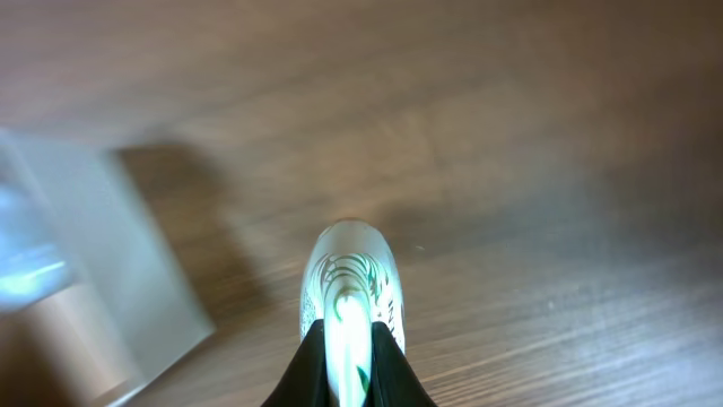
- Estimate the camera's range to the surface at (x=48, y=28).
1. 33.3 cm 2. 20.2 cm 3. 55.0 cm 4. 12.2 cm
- 1
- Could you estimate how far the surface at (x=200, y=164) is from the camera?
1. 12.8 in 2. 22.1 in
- 1
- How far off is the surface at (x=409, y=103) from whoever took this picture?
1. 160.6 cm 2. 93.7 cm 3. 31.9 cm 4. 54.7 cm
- 3
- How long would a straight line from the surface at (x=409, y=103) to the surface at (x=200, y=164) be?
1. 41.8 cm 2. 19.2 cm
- 2
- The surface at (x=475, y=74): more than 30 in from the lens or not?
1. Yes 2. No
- 2
